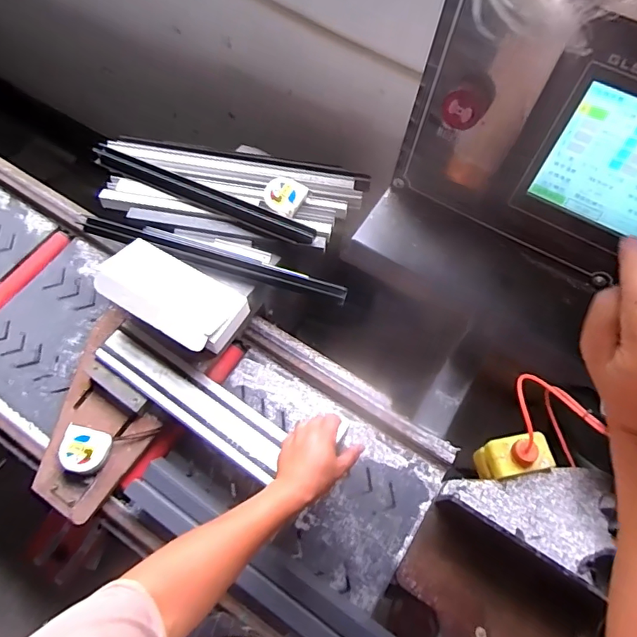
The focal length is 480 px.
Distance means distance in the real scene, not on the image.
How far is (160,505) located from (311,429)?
0.311 m

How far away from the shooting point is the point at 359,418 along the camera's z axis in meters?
0.841

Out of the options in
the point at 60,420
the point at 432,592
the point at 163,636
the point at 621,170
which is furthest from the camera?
the point at 60,420

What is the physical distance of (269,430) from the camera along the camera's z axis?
77.9 centimetres

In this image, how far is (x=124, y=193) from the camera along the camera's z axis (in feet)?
2.901

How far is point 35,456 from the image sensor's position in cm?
79.1

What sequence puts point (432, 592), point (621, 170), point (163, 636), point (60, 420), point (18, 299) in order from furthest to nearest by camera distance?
point (18, 299) → point (60, 420) → point (432, 592) → point (163, 636) → point (621, 170)

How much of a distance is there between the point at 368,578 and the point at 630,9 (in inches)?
28.94

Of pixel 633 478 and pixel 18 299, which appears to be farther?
pixel 18 299

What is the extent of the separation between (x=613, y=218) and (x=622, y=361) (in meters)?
0.110

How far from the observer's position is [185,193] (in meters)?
0.875

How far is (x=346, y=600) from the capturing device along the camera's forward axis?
72.0cm

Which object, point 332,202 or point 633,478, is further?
point 332,202

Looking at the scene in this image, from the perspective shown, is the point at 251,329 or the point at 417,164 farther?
the point at 251,329

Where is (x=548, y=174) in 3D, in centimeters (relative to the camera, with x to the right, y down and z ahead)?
(16.3, -10.2, 34.4)

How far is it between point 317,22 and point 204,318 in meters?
0.617

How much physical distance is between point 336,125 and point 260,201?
13.31 inches

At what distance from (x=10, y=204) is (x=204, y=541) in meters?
0.893

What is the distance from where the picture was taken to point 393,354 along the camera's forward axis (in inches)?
55.92

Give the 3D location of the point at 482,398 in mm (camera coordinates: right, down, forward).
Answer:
(285, 139, 841)

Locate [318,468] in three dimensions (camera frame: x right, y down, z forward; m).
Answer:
(0.000, 0.189, 0.609)

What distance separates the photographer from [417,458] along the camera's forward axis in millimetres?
773

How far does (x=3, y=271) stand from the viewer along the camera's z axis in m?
0.966
